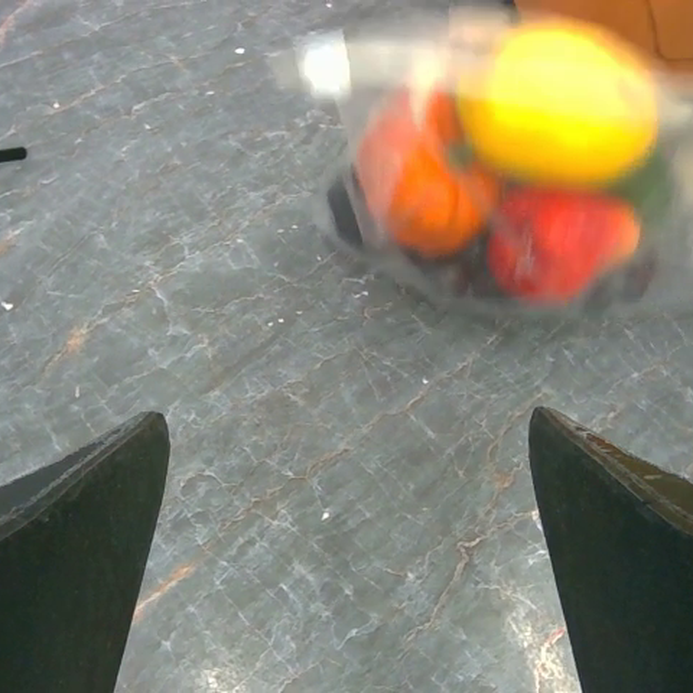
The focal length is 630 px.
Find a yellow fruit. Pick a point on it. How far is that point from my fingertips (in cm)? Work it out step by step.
Where the fingertips would meet: at (346, 426), depth ≈ 14.9 cm
Yellow fruit: at (555, 101), depth ≈ 24.5 cm
Forward = object depth − fingertip depth = 24.5 − 14.9 = 9.6 cm
Right of the fingertips ≈ 8.1 cm
Down from the fingertips ≈ -11.6 cm
Distance = √(forward² + right² + down²) = √(9.6² + 8.1² + (-11.6)²) = 17.1 cm
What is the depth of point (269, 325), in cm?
41.6
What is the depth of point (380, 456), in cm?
37.9
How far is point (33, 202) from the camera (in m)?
0.455
